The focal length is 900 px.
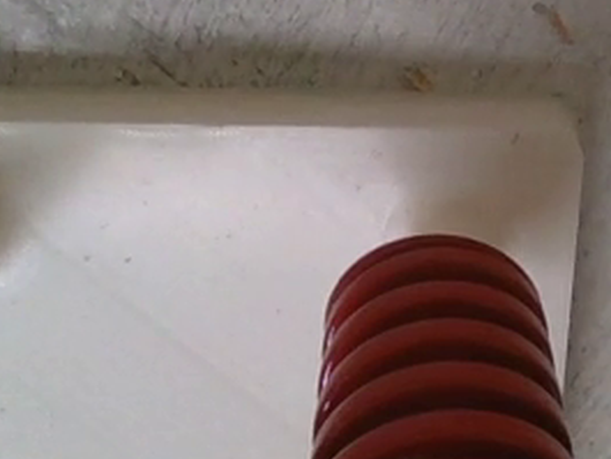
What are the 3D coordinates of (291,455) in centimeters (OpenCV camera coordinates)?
(-0.2, 4.2, 16.8)

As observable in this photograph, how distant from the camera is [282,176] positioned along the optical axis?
14.0cm

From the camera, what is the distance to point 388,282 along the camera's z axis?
11.3 cm

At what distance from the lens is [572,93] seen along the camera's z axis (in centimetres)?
14.0

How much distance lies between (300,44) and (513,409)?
0.241 ft

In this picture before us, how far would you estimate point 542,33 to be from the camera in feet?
0.45

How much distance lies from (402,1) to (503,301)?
0.180ft

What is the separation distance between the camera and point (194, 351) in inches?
6.27

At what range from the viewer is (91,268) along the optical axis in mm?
153

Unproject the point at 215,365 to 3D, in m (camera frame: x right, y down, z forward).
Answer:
(-0.015, 0.024, 0.160)

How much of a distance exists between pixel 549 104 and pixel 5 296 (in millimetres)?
96

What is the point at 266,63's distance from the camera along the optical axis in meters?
0.15

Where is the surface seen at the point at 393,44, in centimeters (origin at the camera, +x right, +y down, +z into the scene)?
(1.4, -2.9, 14.2)

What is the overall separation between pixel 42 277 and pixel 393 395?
8.0cm

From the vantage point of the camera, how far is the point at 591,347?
163 mm

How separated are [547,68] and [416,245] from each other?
44mm

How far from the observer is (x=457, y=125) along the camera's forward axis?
133 millimetres

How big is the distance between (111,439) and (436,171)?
0.08 m
